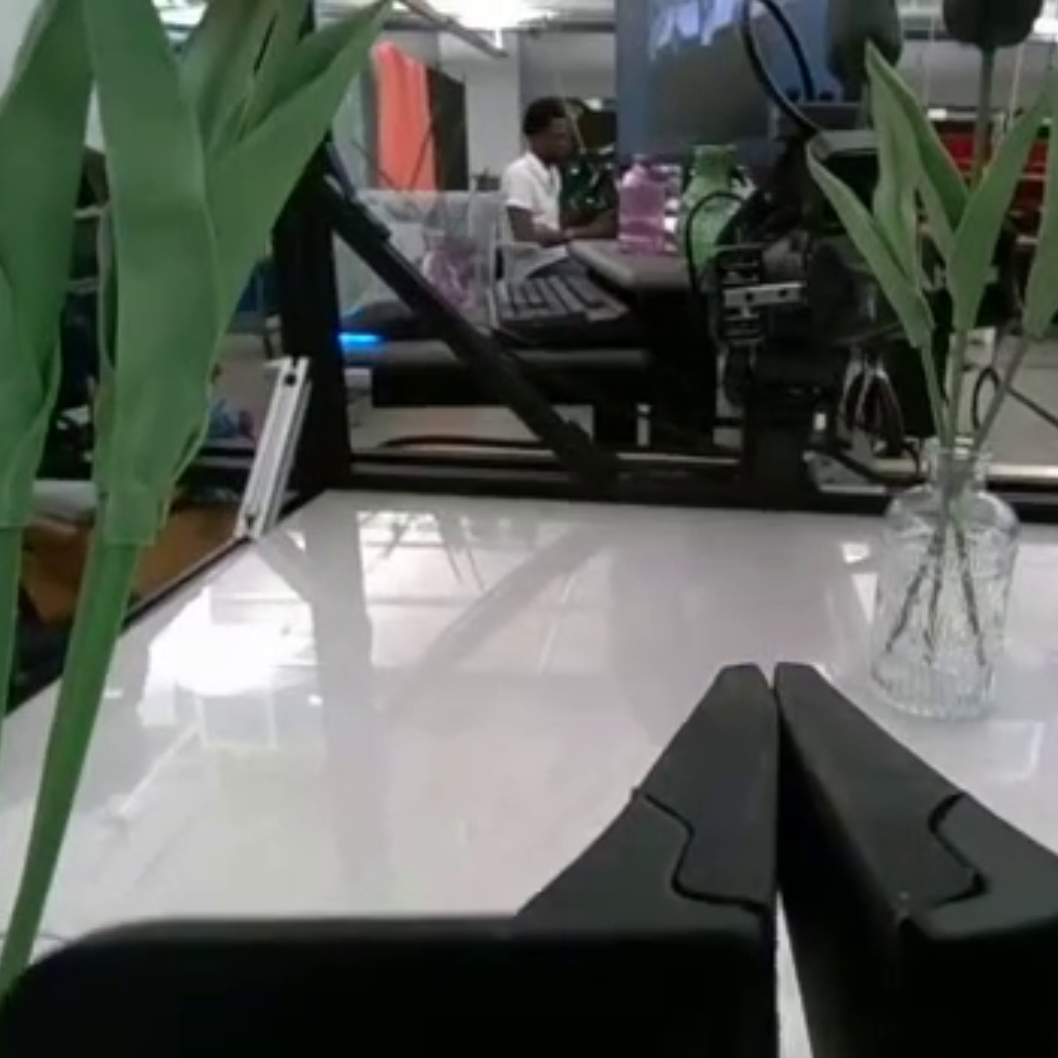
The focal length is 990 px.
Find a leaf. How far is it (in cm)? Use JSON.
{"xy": [968, 270], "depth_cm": 39.0}
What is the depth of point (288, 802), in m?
0.41
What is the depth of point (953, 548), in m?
0.45
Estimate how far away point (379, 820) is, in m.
0.40
